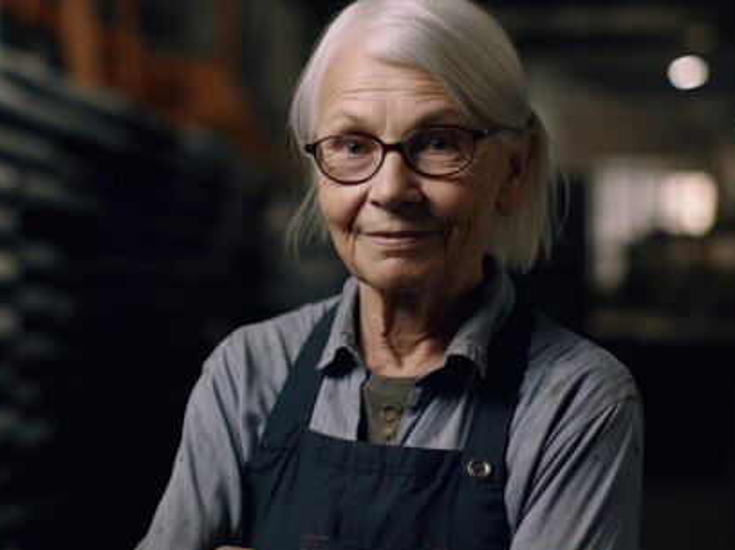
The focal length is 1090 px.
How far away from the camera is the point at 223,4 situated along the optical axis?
791 cm

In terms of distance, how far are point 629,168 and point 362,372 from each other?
818 inches

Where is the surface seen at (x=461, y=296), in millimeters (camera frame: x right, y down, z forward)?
(155, 36, 1808)

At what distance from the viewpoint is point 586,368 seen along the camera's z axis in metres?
1.65

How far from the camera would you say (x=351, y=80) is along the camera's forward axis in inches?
64.7

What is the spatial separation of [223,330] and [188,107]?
1519mm

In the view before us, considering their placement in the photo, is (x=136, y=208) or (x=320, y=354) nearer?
(x=320, y=354)

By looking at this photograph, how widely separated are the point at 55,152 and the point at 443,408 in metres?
2.59

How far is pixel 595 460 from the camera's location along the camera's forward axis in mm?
1576

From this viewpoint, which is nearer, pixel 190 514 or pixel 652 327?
pixel 190 514

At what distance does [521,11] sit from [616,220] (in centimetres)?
978

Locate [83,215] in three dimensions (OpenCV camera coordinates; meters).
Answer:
(-1.07, -0.23, 4.10)

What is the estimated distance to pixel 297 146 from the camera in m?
1.90

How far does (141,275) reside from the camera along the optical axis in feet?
15.5

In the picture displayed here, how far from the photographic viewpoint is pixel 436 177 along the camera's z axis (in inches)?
64.1

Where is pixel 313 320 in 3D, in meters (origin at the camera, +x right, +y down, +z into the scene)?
(-0.09, 0.08, 1.90)

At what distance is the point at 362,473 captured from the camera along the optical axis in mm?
1629

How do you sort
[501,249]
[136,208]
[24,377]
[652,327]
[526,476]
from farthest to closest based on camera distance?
1. [652,327]
2. [136,208]
3. [24,377]
4. [501,249]
5. [526,476]

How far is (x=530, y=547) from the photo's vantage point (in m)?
1.55

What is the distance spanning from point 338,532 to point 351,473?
0.29ft

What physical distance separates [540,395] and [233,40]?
6575mm

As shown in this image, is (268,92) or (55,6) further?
(268,92)

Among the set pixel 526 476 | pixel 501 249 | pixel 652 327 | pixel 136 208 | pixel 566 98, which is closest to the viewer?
pixel 526 476
